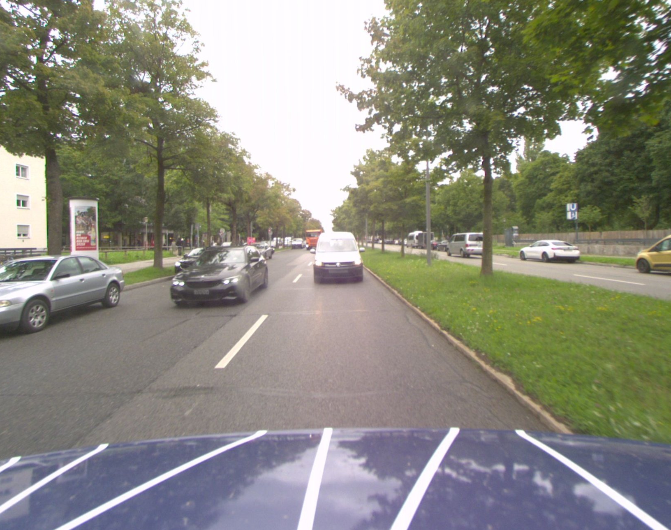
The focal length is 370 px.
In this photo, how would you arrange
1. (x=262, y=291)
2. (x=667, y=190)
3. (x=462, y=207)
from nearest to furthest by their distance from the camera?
(x=262, y=291) → (x=667, y=190) → (x=462, y=207)

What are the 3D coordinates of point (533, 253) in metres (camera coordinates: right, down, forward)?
(13.50, -0.87, 25.95)

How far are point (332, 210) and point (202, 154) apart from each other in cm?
6395

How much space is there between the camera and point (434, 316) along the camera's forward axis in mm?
6875

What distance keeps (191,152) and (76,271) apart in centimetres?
889

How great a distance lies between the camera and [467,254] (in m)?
27.9

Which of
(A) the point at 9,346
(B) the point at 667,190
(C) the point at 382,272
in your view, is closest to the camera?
(A) the point at 9,346

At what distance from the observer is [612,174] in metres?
46.1

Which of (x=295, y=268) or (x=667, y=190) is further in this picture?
(x=667, y=190)

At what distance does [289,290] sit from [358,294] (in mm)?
2593

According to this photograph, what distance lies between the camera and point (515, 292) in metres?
8.94

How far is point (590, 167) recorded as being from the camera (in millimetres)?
48131

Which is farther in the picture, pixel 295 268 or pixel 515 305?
pixel 295 268

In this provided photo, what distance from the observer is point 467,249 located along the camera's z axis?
1111 inches

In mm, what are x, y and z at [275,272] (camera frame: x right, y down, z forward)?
(-3109, 368, 19093)

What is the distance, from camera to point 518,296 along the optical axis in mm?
8350

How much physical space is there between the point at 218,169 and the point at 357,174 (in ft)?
45.0

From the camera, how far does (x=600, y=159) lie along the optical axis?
46440 millimetres

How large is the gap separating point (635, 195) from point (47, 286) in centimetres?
5731

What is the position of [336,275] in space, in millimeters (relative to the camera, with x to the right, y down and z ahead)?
(8, 347, 13495)

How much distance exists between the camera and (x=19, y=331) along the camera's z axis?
21.5ft

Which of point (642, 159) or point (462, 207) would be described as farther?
point (462, 207)

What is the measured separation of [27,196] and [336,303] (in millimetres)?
41272
